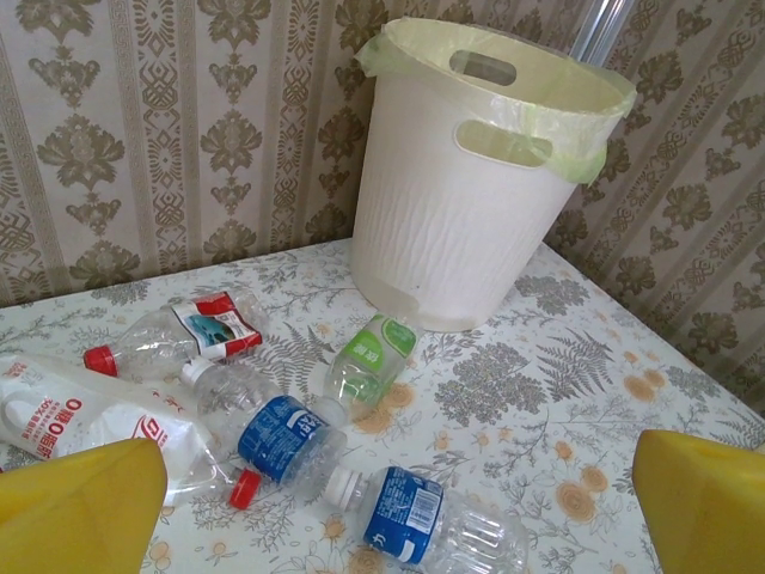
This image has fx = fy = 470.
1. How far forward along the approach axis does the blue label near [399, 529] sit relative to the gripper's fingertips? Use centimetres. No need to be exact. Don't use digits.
sixteen centimetres
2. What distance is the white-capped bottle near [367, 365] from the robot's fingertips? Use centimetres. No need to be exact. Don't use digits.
thirty-six centimetres
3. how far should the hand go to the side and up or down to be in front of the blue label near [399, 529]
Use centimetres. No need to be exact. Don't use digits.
right one centimetre; down twenty-four centimetres
